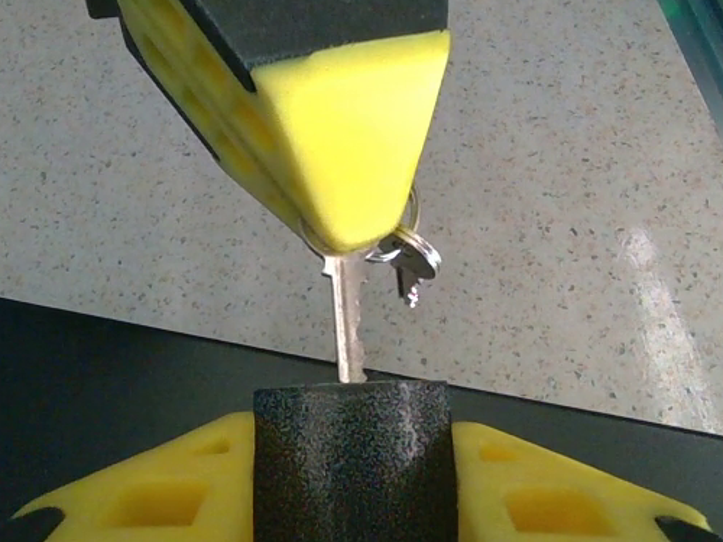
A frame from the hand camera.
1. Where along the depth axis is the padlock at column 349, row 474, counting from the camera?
8.4 cm
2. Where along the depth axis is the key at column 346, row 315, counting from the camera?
10.1 cm
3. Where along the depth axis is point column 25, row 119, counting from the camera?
38.1 cm
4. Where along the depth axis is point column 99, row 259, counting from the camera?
32.9 cm
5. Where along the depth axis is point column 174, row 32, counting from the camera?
9.5 cm
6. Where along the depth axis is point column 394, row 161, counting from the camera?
9.9 cm
